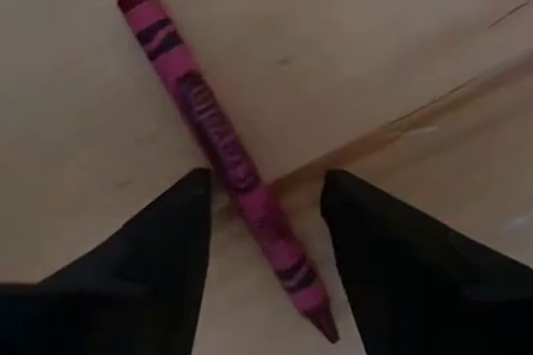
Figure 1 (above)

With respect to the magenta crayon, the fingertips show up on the right side of the frame.
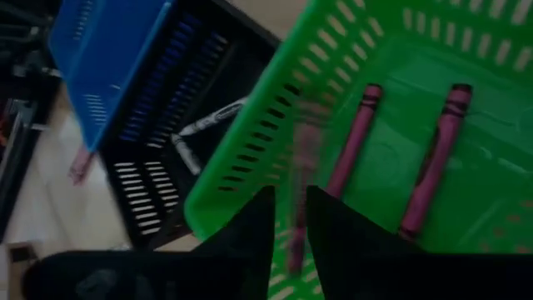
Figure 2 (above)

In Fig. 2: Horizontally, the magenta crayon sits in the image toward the right.
